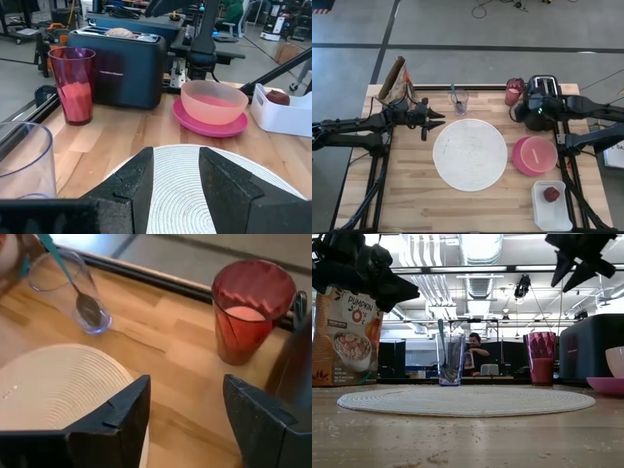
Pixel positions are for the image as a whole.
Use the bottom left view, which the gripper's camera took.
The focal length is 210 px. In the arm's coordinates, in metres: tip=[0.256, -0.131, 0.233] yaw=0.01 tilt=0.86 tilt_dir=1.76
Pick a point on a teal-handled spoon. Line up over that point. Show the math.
Teal-handled spoon: at (62, 269)
Where the gripper would land: (211, 436)
Error right in the picture ≈ -0.211 m
Error up in the picture ≈ 0.234 m
Picture right, in the arm's axes = (cos(yaw), sin(yaw)) = (cos(0.01), sin(0.01)) = (1.000, 0.010)
Picture up, in the arm's axes = (-sin(yaw), cos(yaw)) = (-0.010, 1.000)
Move = error right × picture right + error up × picture up = -0.211 × (1.000, 0.010) + 0.234 × (-0.010, 1.000) = (-0.213, 0.232) m
New position = tip + move = (0.256, -0.131) + (-0.213, 0.232) = (0.043, 0.101) m
Length of the move = √((-0.213)² + 0.232²) = 0.315 m
Lined up before the move (within 0.02 m)? 0.315 ≥ 0.02, so no
